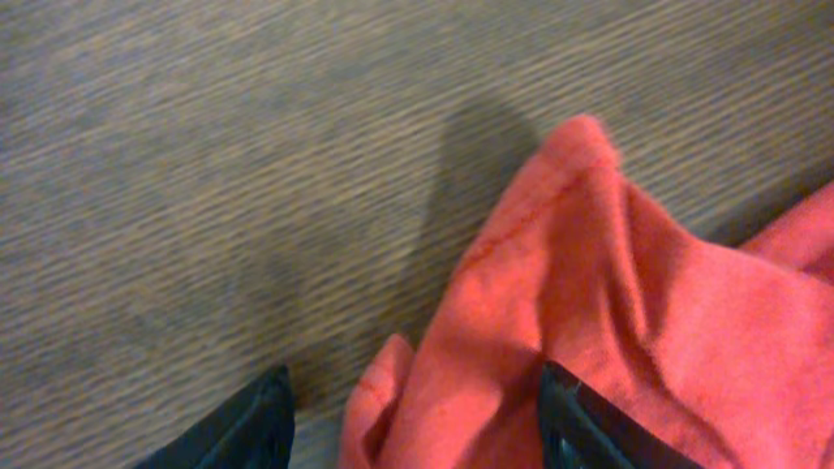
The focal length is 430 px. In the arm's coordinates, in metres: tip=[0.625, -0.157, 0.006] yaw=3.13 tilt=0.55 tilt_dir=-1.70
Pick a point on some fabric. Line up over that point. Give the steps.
Fabric: at (684, 321)
Where the gripper would land: (414, 384)
Gap right in the picture ≈ 0.063 m
Gap up in the picture ≈ 0.015 m
Picture right, in the arm's axes = (cos(yaw), sin(yaw)) = (cos(3.13), sin(3.13)) = (-1.000, 0.012)
Picture up, in the arm's axes = (-sin(yaw), cos(yaw)) = (-0.012, -1.000)
Move = gap right · picture right + gap up · picture up = 0.063 · (-1.000, 0.012) + 0.015 · (-0.012, -1.000) = (-0.063, -0.014) m
Target = tip + move = (0.625, -0.157) + (-0.063, -0.014) = (0.562, -0.171) m
Distance to move = √((-0.063)² + (-0.014)²) = 0.065 m
Lined up to begin with (within 0.02 m)? 0.065 ≥ 0.02, so no
